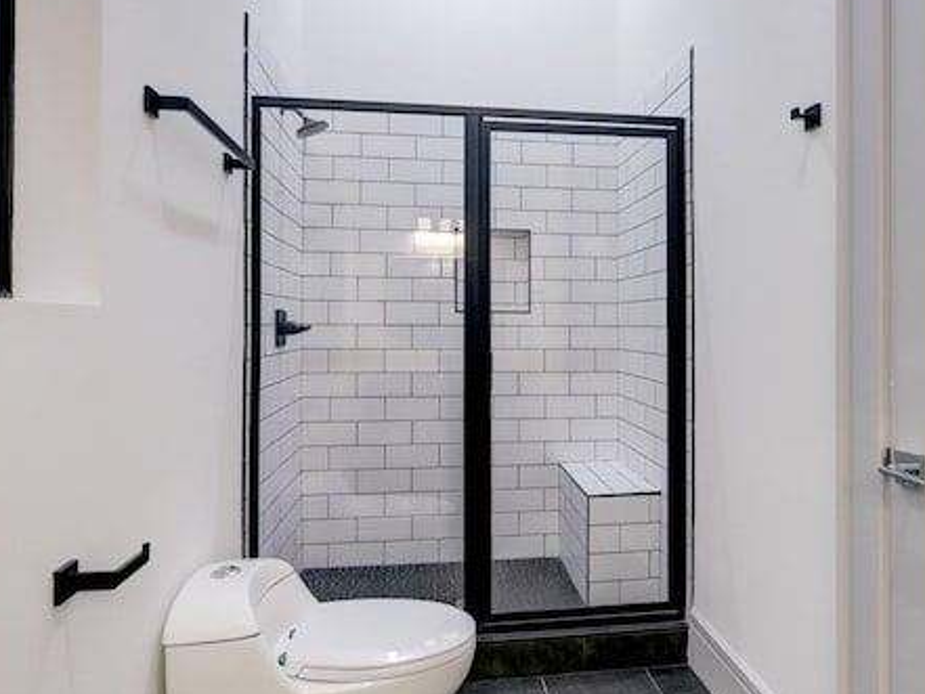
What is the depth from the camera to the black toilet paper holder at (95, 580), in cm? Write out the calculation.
Edge pixels: (52, 587), (150, 557)
Actual size across the view ≈ 16.1 cm
Apparent size = √((150 - 52)² + (587 - 557)²) = 102 px
Focal length ≈ 690 px
Distance = focal length × actual size / apparent size = 690 × 16.1 / 102 = 108.9 cm
